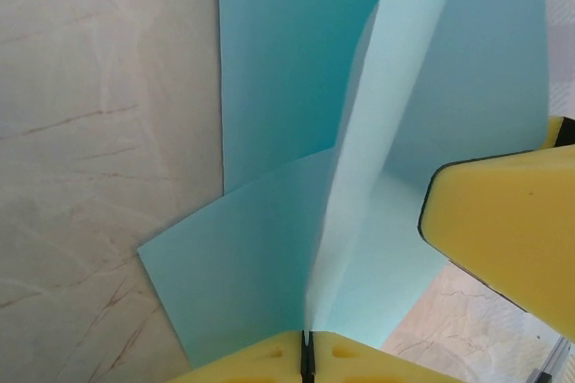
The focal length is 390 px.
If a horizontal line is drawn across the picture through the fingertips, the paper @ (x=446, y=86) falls above it.
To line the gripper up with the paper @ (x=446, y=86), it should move 4 centimeters right and 5 centimeters up.
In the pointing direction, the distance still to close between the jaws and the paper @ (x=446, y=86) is 5 centimeters.
